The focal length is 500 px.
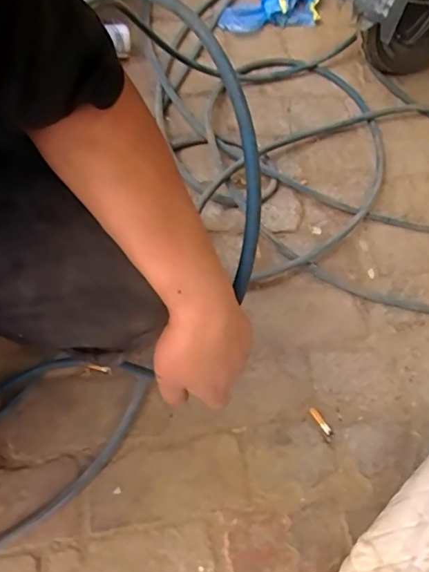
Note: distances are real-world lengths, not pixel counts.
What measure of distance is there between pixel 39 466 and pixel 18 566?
13.1 centimetres

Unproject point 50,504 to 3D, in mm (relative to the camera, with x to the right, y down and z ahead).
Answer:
(-231, 309, 699)

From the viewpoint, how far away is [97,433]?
0.760 meters

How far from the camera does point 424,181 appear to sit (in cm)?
109.8

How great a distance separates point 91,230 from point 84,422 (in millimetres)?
418

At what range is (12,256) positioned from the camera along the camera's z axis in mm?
457

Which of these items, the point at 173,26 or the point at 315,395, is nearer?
the point at 315,395

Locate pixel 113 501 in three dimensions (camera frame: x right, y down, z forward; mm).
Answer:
(-146, 311, 716)

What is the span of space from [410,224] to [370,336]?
0.297 m

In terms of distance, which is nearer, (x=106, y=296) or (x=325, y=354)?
(x=106, y=296)

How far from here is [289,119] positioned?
1.127 metres

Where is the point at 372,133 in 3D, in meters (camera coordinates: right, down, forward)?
(0.358, -0.345, 1.164)

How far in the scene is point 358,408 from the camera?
83.4 centimetres

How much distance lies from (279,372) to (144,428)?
24.3 centimetres

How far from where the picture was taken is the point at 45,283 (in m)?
0.461

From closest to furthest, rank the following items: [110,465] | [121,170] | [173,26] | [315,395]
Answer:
[121,170], [110,465], [315,395], [173,26]

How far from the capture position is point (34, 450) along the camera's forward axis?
0.741 m

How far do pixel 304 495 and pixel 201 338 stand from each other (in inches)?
17.72

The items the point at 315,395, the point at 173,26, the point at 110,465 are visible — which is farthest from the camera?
the point at 173,26

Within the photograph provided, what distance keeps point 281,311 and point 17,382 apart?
1.499 ft

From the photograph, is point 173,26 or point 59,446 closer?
point 59,446

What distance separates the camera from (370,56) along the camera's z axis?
1.249 metres

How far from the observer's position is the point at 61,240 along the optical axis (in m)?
0.451
